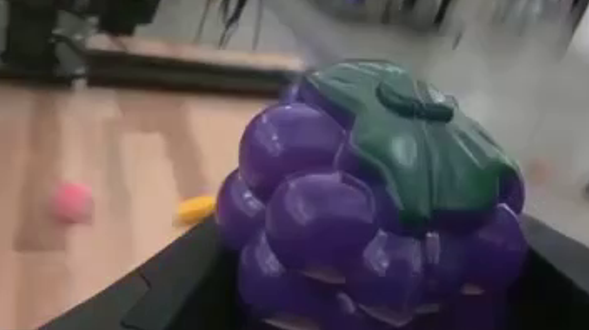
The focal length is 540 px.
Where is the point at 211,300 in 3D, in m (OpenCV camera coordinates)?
(-0.012, 0.019, 0.078)

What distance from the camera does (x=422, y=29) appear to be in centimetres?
498.5

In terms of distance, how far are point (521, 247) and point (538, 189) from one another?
302.1cm

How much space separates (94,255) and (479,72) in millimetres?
4381

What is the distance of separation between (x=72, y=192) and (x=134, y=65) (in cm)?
29.4

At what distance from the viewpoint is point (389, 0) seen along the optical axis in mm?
4902

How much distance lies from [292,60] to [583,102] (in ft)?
14.30

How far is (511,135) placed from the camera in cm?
338.5

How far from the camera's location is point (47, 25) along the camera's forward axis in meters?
0.60

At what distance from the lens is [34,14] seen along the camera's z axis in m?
0.58

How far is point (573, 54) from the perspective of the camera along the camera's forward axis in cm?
492.2

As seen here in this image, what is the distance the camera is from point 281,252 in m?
0.08

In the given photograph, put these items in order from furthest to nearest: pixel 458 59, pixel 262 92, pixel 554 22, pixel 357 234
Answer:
pixel 554 22
pixel 458 59
pixel 262 92
pixel 357 234

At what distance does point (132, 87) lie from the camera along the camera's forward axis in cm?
66.8

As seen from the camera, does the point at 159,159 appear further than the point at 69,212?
Yes

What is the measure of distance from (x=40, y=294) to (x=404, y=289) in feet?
1.18

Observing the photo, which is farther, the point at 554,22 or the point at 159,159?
the point at 554,22

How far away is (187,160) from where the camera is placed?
56.3 cm

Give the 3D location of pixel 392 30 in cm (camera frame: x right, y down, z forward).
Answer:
(88.4, -120.4, 474.1)

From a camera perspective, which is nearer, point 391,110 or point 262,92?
point 391,110

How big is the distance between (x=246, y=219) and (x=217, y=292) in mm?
12

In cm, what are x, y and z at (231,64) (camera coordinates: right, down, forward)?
(-9.2, -14.9, 78.8)

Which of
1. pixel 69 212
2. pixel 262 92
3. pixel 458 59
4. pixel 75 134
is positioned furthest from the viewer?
pixel 458 59
